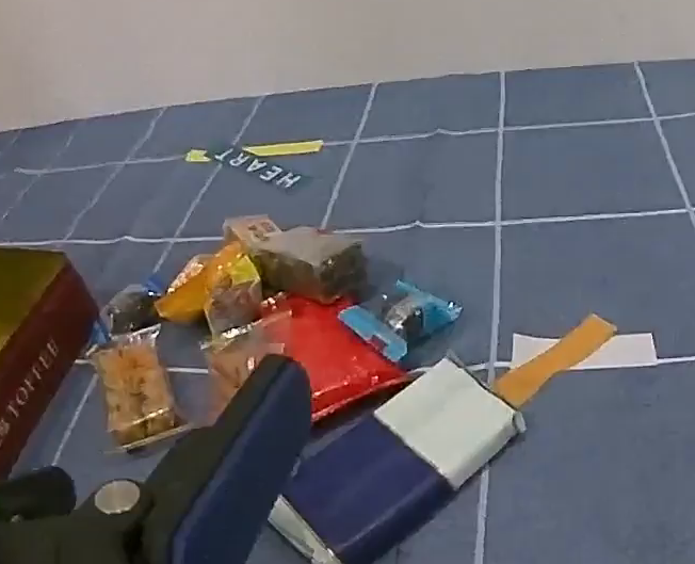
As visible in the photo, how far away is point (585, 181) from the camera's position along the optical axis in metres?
0.428

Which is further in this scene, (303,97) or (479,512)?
(303,97)

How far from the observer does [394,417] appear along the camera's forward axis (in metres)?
0.302

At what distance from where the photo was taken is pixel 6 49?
2.366 ft

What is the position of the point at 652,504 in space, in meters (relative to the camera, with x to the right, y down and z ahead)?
(0.122, 0.099, 0.246)

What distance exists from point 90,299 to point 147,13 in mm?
357

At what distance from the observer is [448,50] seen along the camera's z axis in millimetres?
588

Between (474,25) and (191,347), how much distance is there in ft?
1.266

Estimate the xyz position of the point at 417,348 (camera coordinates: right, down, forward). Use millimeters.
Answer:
(37, 35, 352)

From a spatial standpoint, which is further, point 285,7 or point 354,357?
point 285,7

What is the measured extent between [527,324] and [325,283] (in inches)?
4.48

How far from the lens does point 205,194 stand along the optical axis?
1.776 feet

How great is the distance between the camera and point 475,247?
404 millimetres

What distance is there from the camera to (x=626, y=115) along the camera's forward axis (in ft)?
1.574

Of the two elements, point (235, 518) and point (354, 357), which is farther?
point (354, 357)

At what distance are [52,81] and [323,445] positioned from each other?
0.628 meters

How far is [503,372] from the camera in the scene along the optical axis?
323 millimetres

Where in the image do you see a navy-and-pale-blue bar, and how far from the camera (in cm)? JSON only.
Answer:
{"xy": [401, 464], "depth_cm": 28.1}
